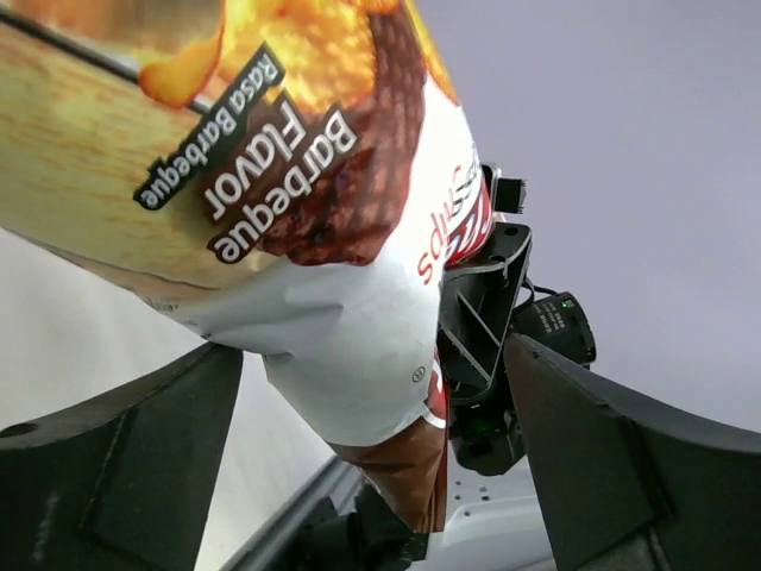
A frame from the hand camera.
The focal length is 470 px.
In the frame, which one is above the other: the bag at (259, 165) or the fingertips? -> the bag at (259, 165)
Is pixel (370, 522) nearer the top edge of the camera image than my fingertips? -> no
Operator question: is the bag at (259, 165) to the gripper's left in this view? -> yes
